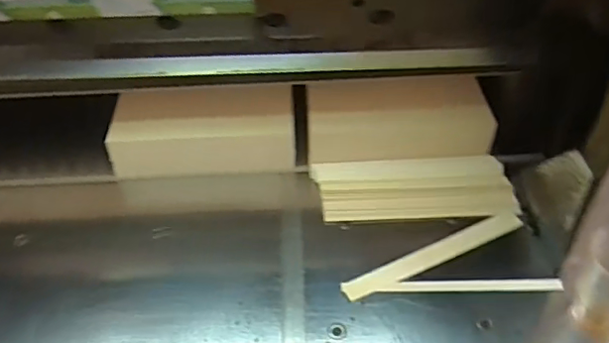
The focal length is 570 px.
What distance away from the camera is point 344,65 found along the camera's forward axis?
1.978 feet

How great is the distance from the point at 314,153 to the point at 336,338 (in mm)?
230

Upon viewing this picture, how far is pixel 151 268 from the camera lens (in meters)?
0.607

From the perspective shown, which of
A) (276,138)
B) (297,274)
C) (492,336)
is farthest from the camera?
(276,138)

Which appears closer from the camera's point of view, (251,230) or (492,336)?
(492,336)

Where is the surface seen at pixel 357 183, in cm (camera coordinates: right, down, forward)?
(6.0, 1.4, 65.0)

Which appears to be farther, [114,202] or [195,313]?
[114,202]

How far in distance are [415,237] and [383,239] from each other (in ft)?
0.111

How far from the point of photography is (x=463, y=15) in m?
0.540

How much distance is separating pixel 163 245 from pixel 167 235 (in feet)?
0.042

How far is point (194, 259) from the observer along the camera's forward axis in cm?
61.0

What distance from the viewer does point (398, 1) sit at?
1.650ft

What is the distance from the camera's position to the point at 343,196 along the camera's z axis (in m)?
0.641

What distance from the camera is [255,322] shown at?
54.3cm

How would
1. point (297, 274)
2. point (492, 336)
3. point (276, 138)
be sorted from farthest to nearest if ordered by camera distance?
point (276, 138)
point (297, 274)
point (492, 336)

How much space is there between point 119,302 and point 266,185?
0.733 ft

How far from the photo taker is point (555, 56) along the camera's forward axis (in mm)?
572

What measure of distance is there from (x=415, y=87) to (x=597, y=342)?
32.9 cm

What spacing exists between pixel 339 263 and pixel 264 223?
9.8 centimetres

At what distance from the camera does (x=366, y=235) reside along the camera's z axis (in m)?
0.617

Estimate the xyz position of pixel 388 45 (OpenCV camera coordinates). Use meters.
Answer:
(0.084, -0.127, 0.574)

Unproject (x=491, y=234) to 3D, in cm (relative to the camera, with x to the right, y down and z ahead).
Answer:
(19.8, 6.7, 60.4)
